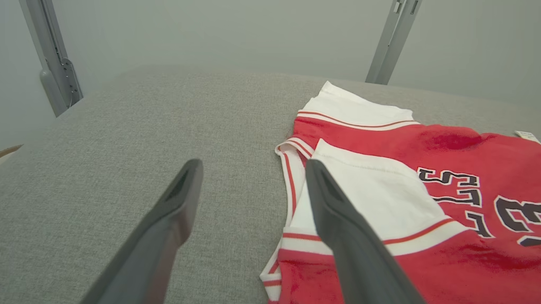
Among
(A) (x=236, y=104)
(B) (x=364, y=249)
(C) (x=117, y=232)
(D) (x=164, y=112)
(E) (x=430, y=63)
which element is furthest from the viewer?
(E) (x=430, y=63)

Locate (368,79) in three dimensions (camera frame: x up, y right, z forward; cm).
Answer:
(22.6, 30.2, 83.0)

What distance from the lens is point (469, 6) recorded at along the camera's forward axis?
0.707 m

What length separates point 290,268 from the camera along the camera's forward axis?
0.609 feet

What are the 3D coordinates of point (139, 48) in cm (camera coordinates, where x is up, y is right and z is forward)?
(32.3, -40.6, 76.0)

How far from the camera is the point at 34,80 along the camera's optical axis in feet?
2.026

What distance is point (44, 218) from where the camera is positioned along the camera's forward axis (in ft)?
0.634

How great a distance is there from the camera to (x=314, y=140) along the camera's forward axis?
0.960 feet

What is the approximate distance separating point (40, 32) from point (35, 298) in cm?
78.9

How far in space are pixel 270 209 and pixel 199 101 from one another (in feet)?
0.680

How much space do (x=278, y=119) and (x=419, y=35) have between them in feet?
2.120

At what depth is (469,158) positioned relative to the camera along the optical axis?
31.9cm

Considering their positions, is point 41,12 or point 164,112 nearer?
point 164,112

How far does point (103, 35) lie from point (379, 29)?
80.9cm

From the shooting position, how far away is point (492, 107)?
492 mm

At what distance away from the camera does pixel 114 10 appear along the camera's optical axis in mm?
693

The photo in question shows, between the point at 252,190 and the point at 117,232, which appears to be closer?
the point at 117,232

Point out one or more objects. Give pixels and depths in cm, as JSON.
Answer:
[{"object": "jersey", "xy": [440, 208], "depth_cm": 24.2}]
